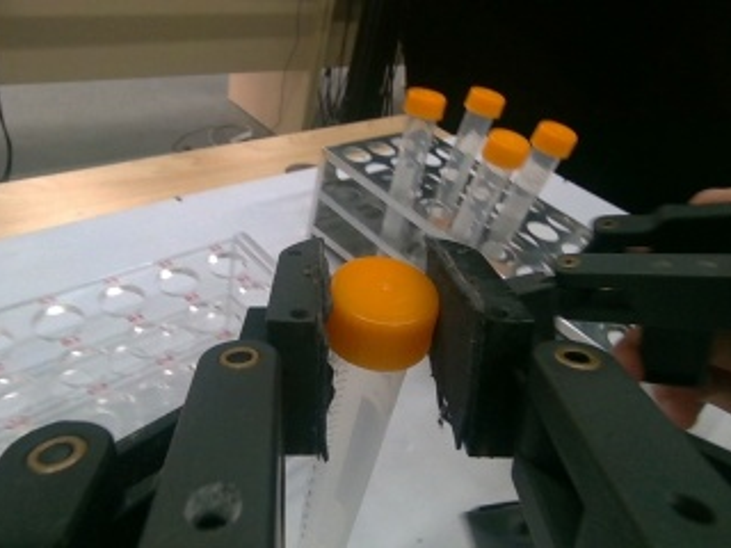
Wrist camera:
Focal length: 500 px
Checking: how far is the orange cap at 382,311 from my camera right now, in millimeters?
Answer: 83 mm
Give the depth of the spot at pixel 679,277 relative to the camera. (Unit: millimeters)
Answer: 136 mm
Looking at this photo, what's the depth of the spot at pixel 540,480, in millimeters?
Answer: 72 mm
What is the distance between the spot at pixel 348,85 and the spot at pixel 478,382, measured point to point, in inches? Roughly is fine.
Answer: 63 in
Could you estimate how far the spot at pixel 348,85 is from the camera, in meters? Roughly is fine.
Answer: 1.55 m
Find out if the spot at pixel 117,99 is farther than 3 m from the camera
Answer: no
